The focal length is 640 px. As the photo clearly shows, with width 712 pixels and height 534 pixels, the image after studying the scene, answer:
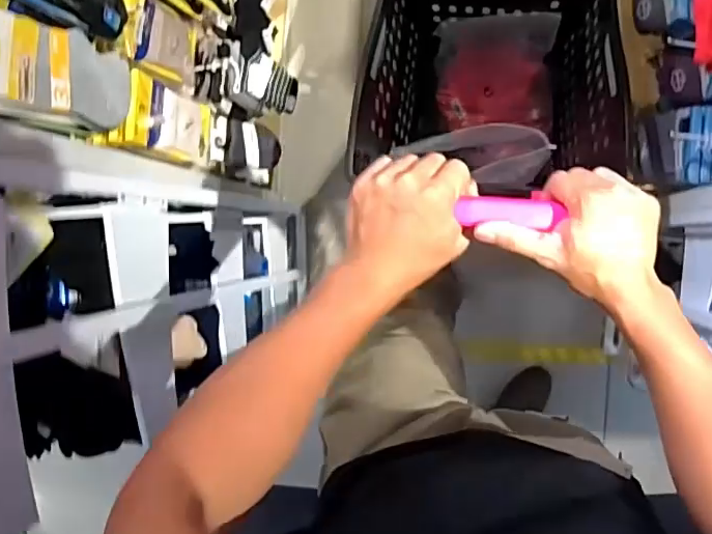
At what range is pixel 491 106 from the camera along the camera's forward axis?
1.275 meters

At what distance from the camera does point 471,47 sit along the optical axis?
4.174 feet

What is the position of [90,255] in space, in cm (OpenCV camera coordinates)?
(-30.4, -1.4, 67.9)

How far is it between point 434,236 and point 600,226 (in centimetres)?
12.5

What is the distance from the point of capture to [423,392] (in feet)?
2.267

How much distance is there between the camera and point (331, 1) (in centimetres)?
155.1

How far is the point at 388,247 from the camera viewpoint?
46.9 centimetres

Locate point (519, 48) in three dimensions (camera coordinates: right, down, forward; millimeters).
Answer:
(329, -459, 1240)

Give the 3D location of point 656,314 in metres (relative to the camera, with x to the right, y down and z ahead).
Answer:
(0.223, 0.035, 0.435)

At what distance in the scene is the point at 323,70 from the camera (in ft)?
5.079

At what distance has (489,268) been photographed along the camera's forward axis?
59.79 inches

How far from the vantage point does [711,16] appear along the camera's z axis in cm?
74.3

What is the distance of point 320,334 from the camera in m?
0.446
